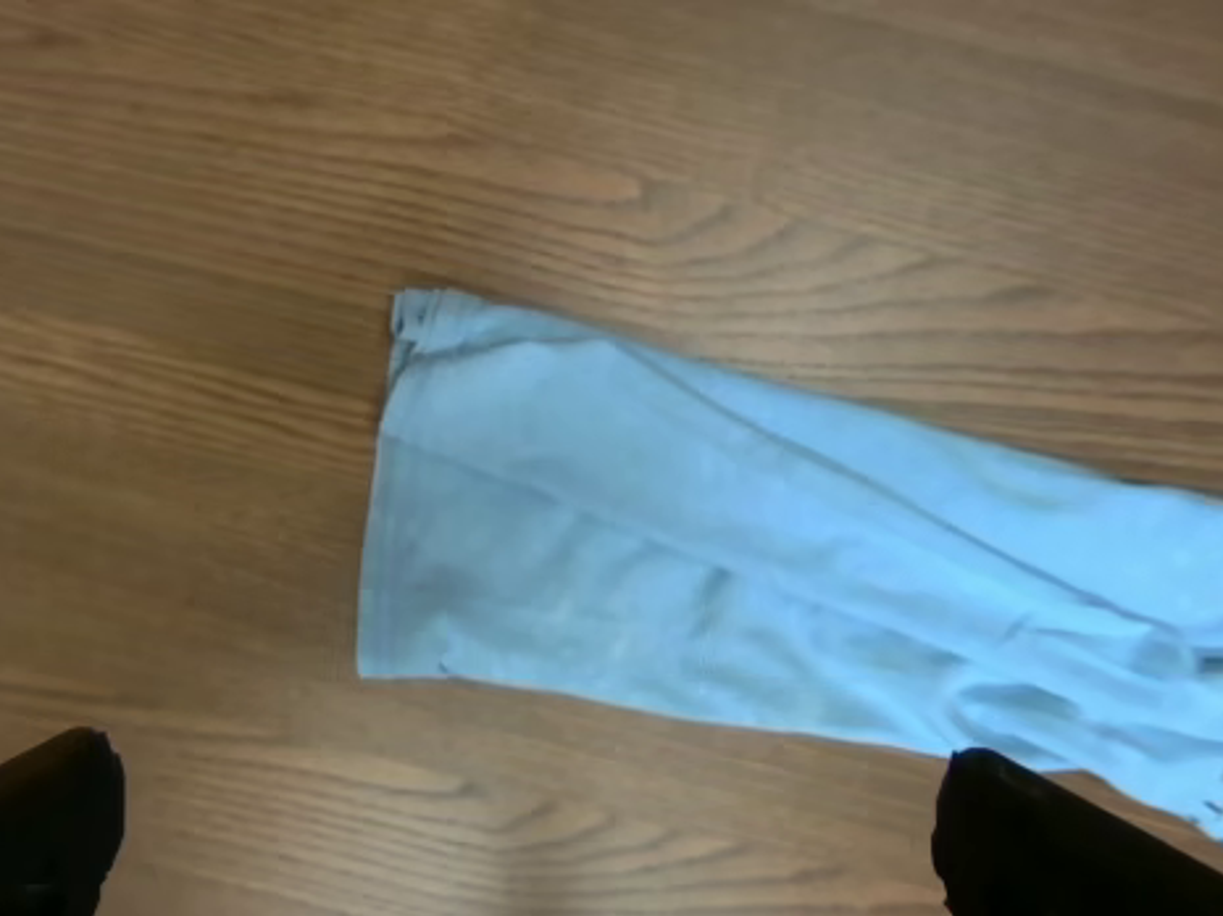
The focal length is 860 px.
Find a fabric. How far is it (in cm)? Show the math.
Location: (679, 540)
Edges: (852, 740), (925, 428)
Apparent size = √((925 - 852)² + (740 - 428)²) = 320 px
True size ≈ 14.5 cm
Distance from the camera = focal length × true size / apparent size = 860 × 14.5 / 320 = 39.0 cm
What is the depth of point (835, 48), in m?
0.365
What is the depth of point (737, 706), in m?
0.390
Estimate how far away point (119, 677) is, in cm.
39.8
